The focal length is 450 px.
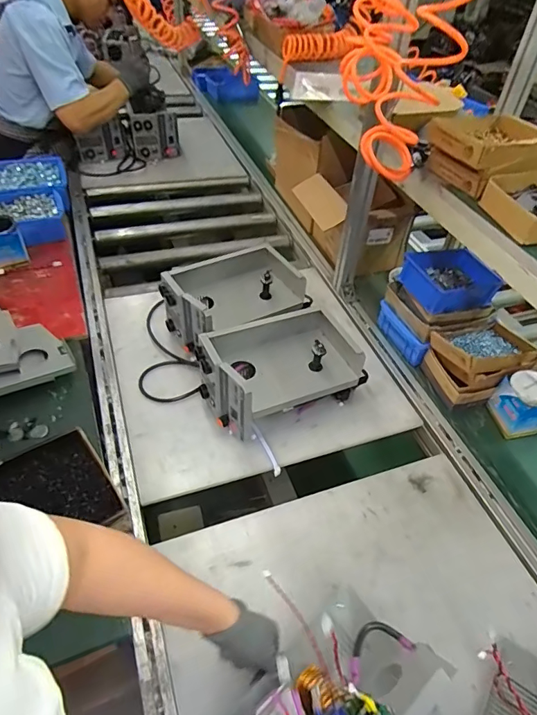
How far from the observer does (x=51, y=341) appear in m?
0.968

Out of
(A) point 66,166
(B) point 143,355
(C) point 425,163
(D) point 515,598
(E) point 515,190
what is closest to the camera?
(D) point 515,598

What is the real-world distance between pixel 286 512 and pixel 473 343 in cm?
55.2

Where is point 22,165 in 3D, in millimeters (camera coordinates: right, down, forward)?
(-739, -576, 1396)

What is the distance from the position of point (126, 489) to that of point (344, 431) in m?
0.435

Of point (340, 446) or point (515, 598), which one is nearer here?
point (515, 598)

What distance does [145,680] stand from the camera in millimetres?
601

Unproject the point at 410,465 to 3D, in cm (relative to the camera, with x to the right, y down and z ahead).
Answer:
(27.9, 21.3, 86.6)

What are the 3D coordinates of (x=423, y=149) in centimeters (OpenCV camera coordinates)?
(29.3, -39.1, 85.5)

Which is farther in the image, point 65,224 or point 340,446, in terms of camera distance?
point 65,224

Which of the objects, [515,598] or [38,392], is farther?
[38,392]

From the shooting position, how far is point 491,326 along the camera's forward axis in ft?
3.338

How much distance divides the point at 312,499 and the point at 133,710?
2.509ft

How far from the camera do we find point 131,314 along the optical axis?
1.117 meters

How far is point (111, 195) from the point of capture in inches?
62.76

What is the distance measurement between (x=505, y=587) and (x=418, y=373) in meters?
0.486

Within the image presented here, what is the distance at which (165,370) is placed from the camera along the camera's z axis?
99.9 centimetres

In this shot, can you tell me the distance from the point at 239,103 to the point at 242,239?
110.7 cm

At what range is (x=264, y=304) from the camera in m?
1.060

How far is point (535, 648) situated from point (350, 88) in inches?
39.74

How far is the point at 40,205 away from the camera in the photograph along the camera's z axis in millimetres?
1274

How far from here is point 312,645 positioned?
0.580m

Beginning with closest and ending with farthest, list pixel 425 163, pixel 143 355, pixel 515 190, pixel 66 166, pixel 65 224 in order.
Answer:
pixel 515 190
pixel 425 163
pixel 143 355
pixel 65 224
pixel 66 166
